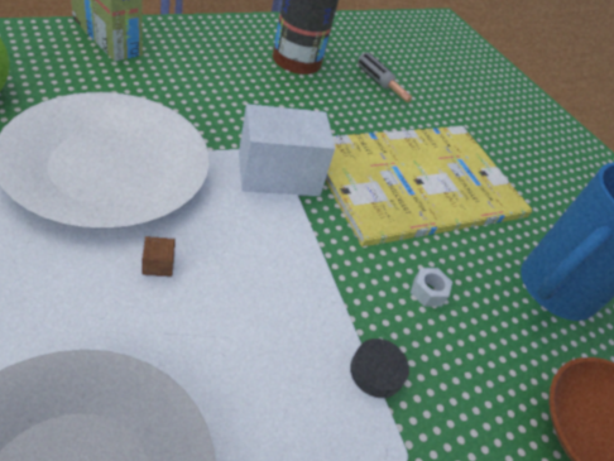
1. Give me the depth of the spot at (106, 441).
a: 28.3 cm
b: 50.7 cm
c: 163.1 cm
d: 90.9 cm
a
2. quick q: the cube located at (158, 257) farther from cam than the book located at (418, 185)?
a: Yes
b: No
b
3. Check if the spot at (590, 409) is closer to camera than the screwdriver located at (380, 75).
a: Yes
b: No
a
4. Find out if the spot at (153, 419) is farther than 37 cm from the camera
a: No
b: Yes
a
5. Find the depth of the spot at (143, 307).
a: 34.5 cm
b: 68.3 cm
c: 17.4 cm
a
